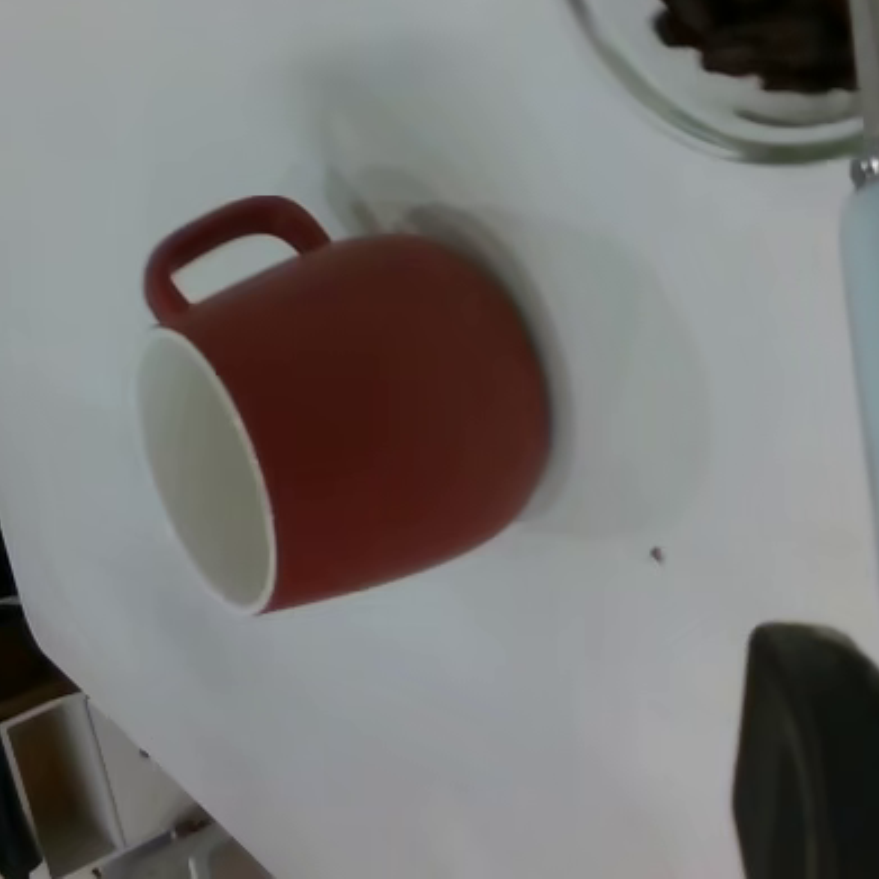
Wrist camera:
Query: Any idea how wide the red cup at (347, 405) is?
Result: 11.0 centimeters
